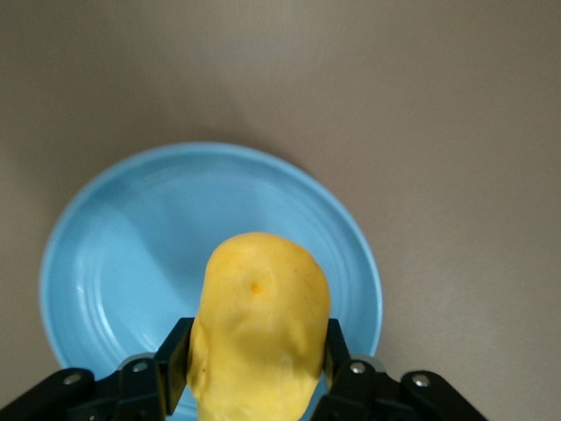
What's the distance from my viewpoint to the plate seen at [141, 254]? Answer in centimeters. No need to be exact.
21 cm
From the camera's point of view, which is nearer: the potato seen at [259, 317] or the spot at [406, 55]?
the potato seen at [259, 317]
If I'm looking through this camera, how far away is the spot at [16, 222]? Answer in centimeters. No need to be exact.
21 cm
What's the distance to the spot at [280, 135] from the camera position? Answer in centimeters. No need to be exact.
20 cm
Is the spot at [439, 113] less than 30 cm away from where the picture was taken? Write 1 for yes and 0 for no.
1
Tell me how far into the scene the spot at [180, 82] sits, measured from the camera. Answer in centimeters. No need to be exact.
19 cm
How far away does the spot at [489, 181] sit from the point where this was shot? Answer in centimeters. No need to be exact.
21 cm
